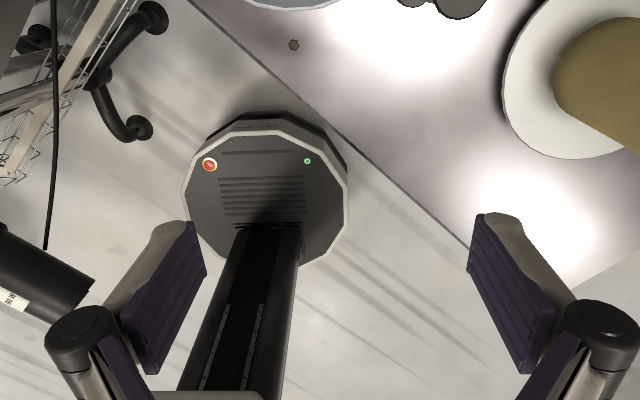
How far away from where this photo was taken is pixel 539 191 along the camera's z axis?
56.0 centimetres

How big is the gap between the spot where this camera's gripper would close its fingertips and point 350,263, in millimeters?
1569

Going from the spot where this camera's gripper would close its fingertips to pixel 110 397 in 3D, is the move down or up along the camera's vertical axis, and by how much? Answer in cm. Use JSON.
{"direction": "down", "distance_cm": 2.4}

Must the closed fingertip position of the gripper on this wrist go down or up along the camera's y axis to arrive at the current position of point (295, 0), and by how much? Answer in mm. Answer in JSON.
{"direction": "up", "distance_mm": 227}

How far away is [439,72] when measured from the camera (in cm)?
47.9

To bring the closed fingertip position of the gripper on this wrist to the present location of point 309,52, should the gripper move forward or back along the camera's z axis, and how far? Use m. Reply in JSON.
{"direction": "forward", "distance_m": 0.337}

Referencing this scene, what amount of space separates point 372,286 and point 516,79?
140.0cm

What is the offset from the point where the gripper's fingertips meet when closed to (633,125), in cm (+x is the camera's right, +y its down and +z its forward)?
(27.2, -8.1, 19.5)

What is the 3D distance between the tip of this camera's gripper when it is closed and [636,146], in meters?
0.36

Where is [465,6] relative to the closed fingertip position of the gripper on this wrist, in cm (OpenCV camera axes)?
(9.9, -15.3, 13.1)

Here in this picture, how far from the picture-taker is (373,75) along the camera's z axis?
484 mm

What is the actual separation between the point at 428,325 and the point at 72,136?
1.76m

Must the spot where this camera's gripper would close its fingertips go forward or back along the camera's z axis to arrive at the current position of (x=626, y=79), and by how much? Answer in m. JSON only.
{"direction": "forward", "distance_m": 0.203}

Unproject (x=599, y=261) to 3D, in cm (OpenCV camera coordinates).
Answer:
(46.3, 10.2, 62.2)

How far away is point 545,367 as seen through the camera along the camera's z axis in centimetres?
7.6

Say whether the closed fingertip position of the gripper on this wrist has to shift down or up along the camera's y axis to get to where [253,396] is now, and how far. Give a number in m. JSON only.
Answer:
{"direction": "down", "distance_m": 0.267}

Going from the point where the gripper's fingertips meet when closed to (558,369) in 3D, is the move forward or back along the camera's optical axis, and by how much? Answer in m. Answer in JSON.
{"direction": "back", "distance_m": 0.060}

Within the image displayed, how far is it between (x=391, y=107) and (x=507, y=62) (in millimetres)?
145

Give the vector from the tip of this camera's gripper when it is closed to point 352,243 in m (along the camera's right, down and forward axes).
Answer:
(0.136, 0.172, 1.484)

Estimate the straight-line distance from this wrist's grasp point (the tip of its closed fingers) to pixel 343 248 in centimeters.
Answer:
151.5
